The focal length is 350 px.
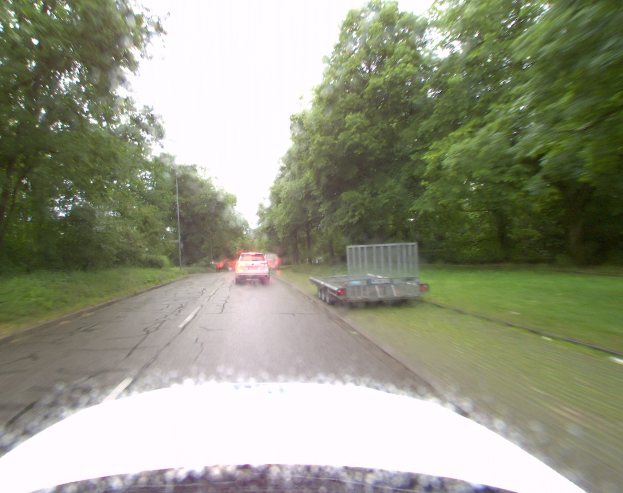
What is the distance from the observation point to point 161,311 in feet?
30.8

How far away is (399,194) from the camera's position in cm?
1896

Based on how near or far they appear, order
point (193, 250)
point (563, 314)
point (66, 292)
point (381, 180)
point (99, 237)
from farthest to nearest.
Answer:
point (193, 250)
point (381, 180)
point (99, 237)
point (66, 292)
point (563, 314)

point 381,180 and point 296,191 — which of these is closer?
point 381,180

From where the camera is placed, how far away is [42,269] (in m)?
13.8

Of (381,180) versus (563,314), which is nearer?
(563,314)

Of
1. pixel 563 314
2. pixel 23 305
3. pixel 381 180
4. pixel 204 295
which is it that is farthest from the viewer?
pixel 381 180

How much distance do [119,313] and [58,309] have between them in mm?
1698

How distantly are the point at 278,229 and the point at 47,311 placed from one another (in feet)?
66.9

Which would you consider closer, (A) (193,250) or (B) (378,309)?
(B) (378,309)

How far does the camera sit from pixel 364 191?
20.6m

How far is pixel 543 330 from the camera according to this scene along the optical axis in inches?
245

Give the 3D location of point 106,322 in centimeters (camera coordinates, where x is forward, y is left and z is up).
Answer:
(808, 513, -186)

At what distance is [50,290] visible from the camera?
9.14 m

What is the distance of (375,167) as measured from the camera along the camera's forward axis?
2127 cm

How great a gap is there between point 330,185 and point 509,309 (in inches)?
611

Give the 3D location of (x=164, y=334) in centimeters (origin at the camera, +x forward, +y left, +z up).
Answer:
(643, 286, -167)

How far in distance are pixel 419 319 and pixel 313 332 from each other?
7.50 feet

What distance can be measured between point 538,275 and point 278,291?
32.0 feet

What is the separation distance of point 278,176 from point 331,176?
1562 cm

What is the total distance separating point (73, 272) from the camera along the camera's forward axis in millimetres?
13224

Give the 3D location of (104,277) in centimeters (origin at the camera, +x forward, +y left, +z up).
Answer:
(1342, 861, -126)

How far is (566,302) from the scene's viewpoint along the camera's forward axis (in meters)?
8.12
